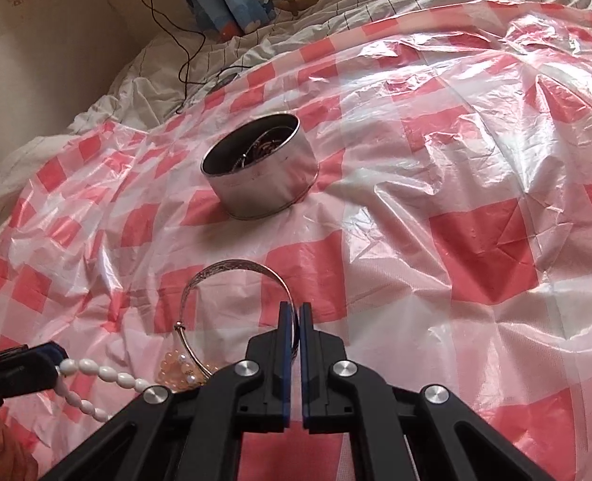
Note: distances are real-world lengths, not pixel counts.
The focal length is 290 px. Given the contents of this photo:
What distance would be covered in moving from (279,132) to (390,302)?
19.8 centimetres

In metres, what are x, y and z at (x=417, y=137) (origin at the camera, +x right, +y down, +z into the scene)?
(0.088, -0.075, 0.190)

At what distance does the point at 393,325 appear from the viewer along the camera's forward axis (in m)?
0.120

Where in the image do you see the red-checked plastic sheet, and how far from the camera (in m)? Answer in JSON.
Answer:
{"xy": [484, 208], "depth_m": 0.138}

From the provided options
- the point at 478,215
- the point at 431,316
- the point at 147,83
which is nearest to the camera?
the point at 431,316

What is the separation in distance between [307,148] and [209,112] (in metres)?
0.336

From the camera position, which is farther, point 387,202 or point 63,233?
point 63,233

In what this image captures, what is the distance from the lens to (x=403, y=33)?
1.077ft

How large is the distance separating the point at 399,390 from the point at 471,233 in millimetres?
102

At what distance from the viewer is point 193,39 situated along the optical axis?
2.295 ft

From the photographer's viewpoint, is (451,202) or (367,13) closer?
(451,202)

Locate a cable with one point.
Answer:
(189,48)

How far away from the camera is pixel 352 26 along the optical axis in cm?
48.2

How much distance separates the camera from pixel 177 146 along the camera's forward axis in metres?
0.412

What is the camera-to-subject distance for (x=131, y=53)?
0.872 meters

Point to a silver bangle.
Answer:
(219, 267)

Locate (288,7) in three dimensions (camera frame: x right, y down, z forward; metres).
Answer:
(-0.024, -0.720, 0.688)

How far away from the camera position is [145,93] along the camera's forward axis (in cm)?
64.6

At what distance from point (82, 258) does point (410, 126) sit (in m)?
0.459

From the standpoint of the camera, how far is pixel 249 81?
46.8 cm
